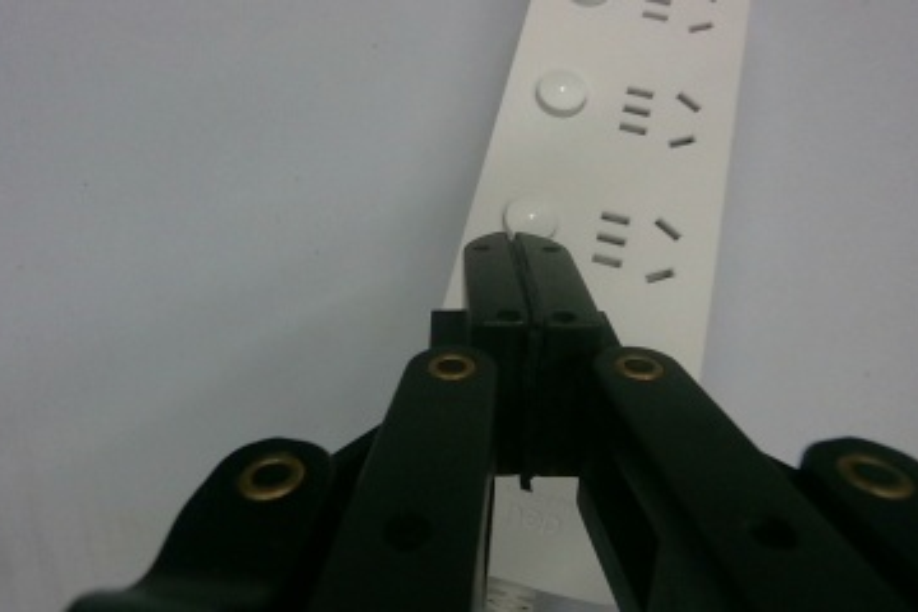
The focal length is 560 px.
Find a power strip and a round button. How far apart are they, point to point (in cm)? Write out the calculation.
Power strip: pixel (608, 154), depth ≈ 16.0 cm
Round button: pixel (559, 87), depth ≈ 16.4 cm
Difference in the image plane ≈ 2.5 cm
Depth difference = 16.4 - 16.0 = 0.4 cm
Total distance = √(difference in the image plane² + depth difference²) = √(2.5² + 0.4²) = 2.5 cm
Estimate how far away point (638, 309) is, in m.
0.145
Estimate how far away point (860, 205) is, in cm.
18.7
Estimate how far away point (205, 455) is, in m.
0.161
